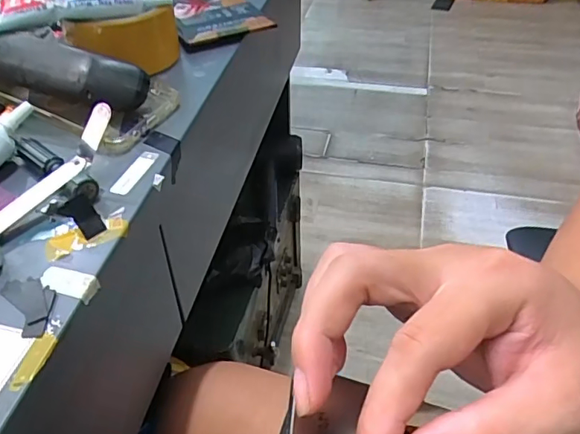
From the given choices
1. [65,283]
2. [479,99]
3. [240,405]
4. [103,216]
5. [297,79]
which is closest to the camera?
[65,283]

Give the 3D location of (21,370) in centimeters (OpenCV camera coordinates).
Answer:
(-12.2, 7.0, 22.6)

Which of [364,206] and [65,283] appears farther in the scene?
[364,206]

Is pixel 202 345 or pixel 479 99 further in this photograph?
pixel 479 99

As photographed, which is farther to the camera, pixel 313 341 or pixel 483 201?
pixel 483 201

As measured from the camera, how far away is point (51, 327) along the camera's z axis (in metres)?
0.243

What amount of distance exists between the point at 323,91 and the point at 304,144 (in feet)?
1.181

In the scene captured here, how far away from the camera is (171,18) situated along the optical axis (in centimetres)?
43.3

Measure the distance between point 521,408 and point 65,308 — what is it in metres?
0.209

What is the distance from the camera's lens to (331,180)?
1.515 m

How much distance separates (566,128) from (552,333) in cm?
169.2

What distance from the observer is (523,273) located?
199 millimetres

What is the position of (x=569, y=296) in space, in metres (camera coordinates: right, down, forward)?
(0.112, 0.032, 0.202)

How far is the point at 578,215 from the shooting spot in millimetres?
343

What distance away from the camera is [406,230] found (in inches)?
52.69

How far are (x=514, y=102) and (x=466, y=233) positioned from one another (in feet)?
2.426

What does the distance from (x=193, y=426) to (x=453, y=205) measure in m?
1.119

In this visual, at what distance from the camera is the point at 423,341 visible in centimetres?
18.6

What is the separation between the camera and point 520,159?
5.024ft

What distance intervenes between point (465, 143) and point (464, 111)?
0.728 ft

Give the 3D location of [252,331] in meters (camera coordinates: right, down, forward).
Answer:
(-0.066, 0.199, 0.873)

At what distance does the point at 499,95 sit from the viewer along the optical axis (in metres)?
1.814

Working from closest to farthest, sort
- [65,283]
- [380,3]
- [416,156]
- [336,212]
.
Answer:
[65,283] → [336,212] → [416,156] → [380,3]
